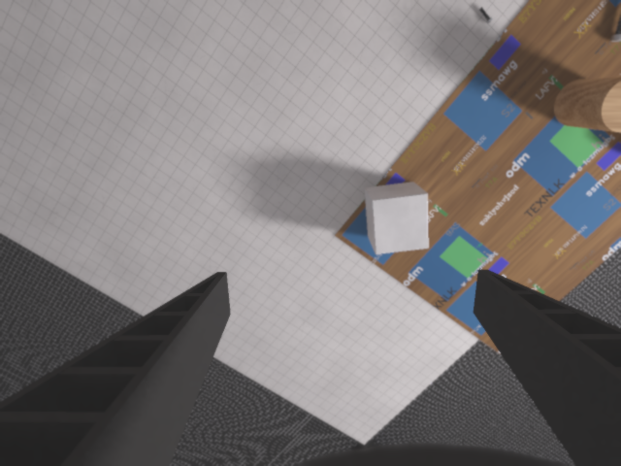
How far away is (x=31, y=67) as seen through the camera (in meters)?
0.418

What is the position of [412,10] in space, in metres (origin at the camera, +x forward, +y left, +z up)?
(0.402, -0.111, 0.242)

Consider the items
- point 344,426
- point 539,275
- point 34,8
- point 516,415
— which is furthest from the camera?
point 516,415

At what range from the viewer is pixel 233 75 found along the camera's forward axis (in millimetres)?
423

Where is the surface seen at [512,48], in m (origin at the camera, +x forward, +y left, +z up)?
(0.414, -0.226, 0.207)

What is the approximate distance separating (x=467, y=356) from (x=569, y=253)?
1.257 m

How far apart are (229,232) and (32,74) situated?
0.284m

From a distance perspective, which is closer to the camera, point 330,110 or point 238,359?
point 330,110

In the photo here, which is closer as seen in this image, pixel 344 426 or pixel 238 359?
pixel 238 359

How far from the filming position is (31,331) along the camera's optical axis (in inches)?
60.71

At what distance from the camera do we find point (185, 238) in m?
0.492

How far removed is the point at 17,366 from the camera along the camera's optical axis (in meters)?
1.604

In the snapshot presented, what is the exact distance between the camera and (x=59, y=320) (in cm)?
152.5

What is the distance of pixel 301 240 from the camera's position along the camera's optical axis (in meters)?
0.494

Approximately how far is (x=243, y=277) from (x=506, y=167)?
0.371 metres

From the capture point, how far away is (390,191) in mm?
436

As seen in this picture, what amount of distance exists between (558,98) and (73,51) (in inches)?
21.83
